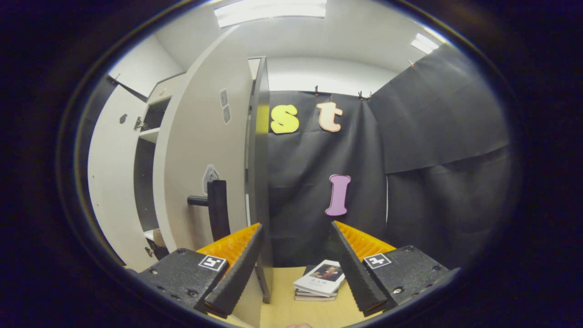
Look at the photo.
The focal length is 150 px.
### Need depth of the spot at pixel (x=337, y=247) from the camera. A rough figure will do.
0.11 m.

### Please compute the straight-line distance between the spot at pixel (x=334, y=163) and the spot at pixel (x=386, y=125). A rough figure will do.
0.52 m.

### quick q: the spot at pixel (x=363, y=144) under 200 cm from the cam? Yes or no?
Yes.

